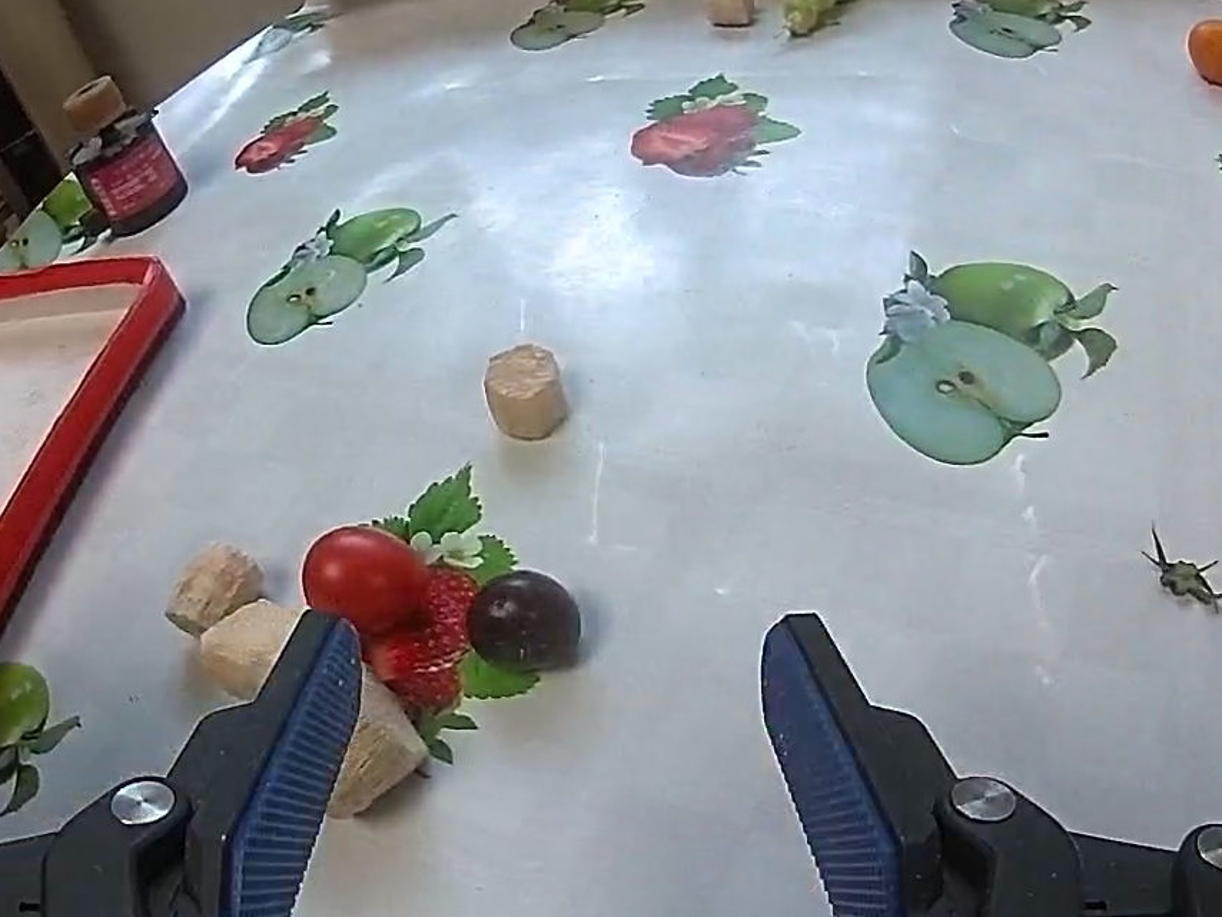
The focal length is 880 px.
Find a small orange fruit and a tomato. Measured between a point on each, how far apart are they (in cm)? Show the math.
Small orange fruit: pixel (1219, 47), depth ≈ 30.5 cm
Tomato: pixel (361, 577), depth ≈ 22.8 cm
Offset in the image plane ≈ 42.6 cm
Depth offset = 30.5 - 22.8 = 7.7 cm
Total distance = sqrt(offset in the image plane^2 + depth offset^2) = sqrt(42.6^2 + 7.7^2) = 43.3 cm
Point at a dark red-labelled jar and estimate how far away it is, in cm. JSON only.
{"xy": [122, 163], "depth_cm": 45.8}
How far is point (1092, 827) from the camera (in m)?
0.153
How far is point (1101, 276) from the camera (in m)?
0.261
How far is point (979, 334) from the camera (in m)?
0.260
